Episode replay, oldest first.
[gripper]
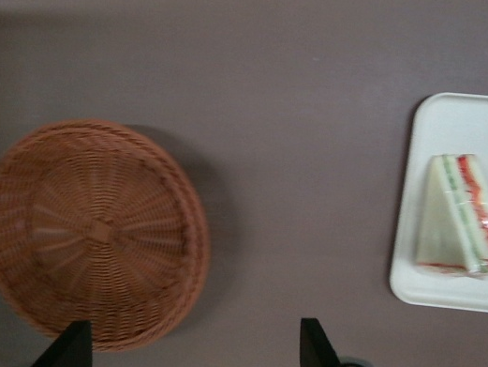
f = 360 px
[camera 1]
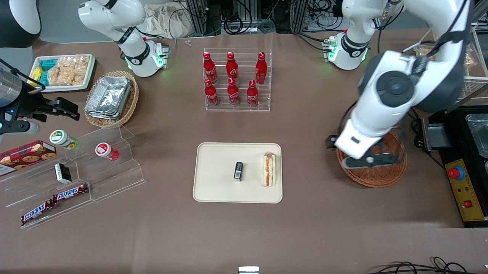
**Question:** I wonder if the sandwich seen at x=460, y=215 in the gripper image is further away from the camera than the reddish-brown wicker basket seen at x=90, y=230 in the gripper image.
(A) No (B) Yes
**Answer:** (A) No

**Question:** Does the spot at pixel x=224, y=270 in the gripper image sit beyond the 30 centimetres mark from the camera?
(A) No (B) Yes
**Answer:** (B) Yes

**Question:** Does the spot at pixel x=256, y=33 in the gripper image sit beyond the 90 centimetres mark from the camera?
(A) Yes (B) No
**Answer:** (B) No

